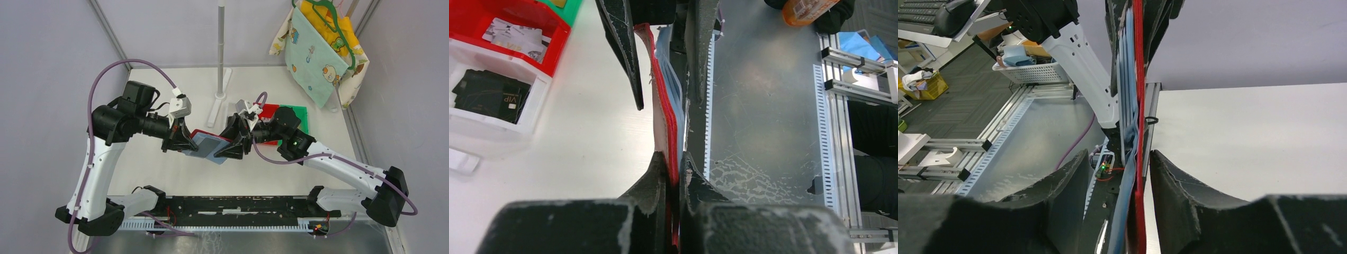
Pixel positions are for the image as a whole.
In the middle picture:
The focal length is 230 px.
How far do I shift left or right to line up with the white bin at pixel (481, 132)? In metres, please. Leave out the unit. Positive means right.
-0.356
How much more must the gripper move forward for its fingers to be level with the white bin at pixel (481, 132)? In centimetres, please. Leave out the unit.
17.9
